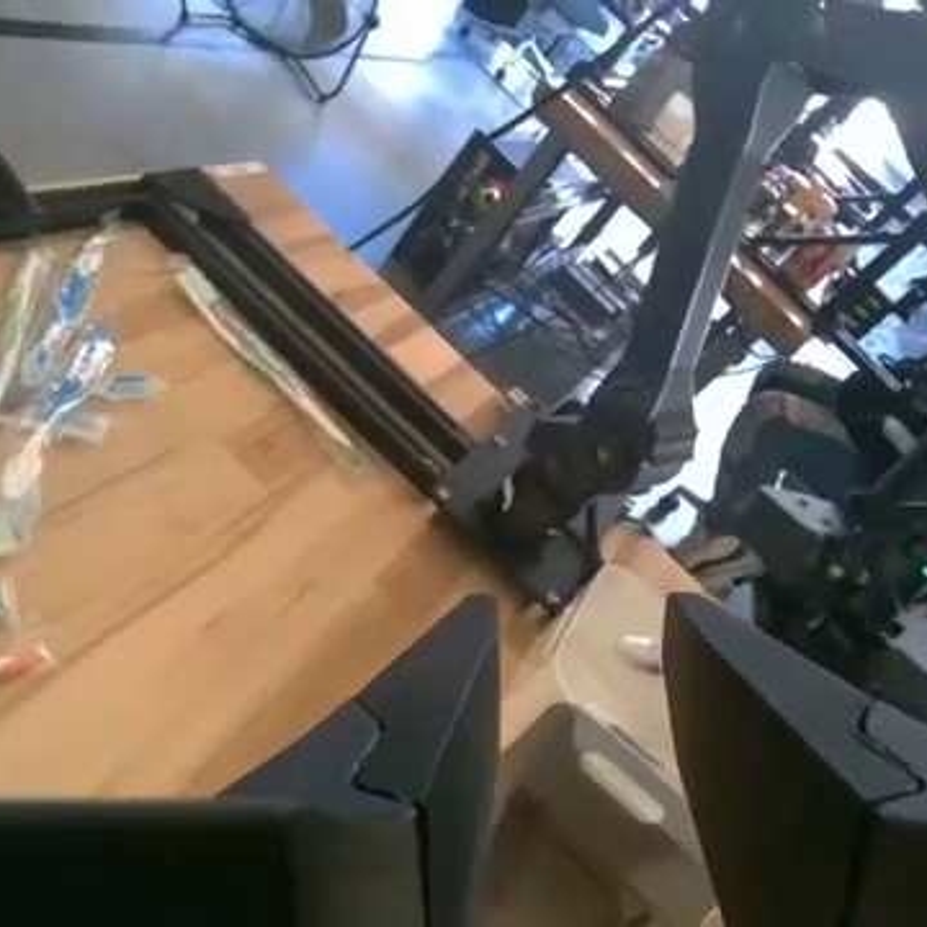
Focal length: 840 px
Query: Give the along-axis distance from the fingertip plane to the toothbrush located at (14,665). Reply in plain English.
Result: It's 21.7 cm.
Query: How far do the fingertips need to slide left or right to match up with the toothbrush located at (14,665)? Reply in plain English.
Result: Close to 23.5 cm to the left.
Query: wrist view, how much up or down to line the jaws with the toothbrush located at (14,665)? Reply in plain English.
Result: Estimate: 15.0 cm down.
